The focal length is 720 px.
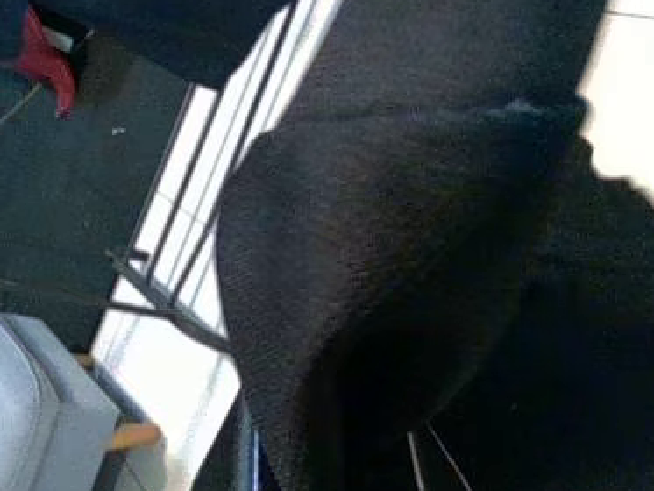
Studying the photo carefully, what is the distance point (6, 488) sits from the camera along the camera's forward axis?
110.5 centimetres

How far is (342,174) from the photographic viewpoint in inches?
2.48

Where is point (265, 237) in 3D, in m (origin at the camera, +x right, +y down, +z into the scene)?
(-0.006, -0.001, 0.067)

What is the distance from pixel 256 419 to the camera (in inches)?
2.64

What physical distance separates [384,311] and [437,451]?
0.023m

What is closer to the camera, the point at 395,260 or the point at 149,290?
the point at 395,260

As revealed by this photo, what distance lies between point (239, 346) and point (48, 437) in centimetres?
120.0

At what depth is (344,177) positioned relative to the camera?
2.48 inches

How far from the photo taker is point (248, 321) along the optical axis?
0.067 meters

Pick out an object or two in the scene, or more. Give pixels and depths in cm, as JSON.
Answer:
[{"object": "black cloth", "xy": [465, 334], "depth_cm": 6.9}]

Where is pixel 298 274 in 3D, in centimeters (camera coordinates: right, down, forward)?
(-0.3, 0.3, 6.3)

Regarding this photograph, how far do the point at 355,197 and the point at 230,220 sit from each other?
0.015 m

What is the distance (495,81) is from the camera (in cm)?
6.3

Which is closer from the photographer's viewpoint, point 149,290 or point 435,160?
point 435,160

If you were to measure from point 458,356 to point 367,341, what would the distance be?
0.42 inches

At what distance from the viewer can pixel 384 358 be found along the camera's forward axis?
0.229 ft

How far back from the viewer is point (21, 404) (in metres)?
1.108
